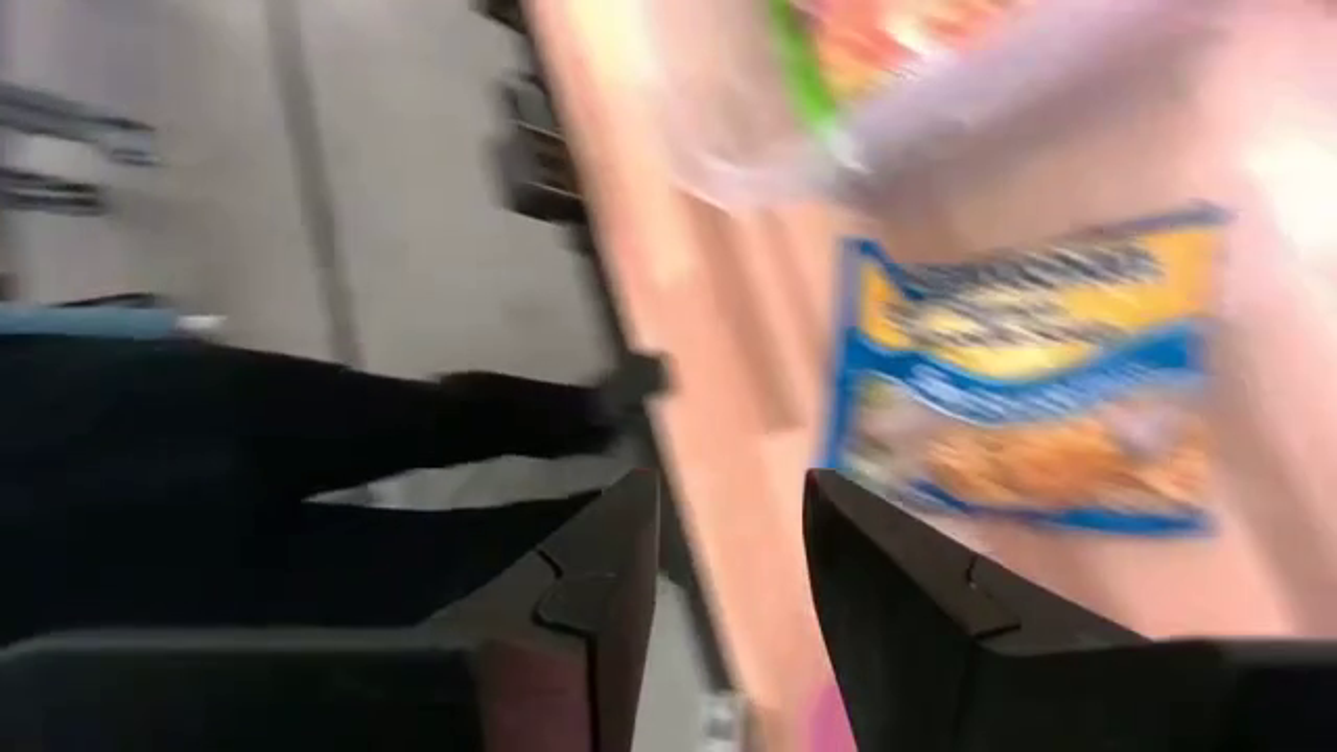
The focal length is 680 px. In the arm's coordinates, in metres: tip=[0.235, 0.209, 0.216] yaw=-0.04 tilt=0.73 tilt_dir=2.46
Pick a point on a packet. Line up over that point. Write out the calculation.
Packet: at (1022, 377)
Where the gripper would land: (977, 449)
Offset right in the image ≈ 0.017 m
Offset up in the image ≈ 0.027 m
Image right, in the arm's axes = (cos(yaw), sin(yaw)) = (cos(-0.04), sin(-0.04)) = (0.999, -0.040)
Image up, in the arm's axes = (-sin(yaw), cos(yaw)) = (0.040, 0.999)
Move = offset right * image right + offset up * image up = 0.017 * (0.999, -0.040) + 0.027 * (0.040, 0.999) = (0.018, 0.026) m
Target = tip + move = (0.235, 0.209) + (0.018, 0.026) = (0.253, 0.235) m
Distance to move = sqrt(0.018^2 + 0.026^2) = 0.032 m
Lined up already (within 0.02 m)? 0.032 >= 0.02, so no
